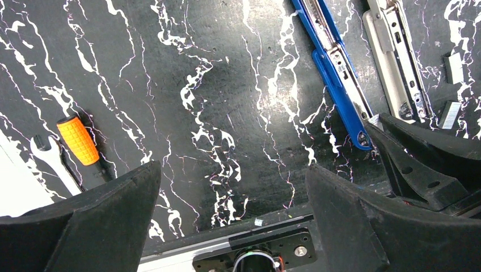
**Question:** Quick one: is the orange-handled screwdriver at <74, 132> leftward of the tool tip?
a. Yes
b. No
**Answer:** a. Yes

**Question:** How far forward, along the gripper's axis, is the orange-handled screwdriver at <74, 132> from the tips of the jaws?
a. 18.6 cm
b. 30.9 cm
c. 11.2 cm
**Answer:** c. 11.2 cm

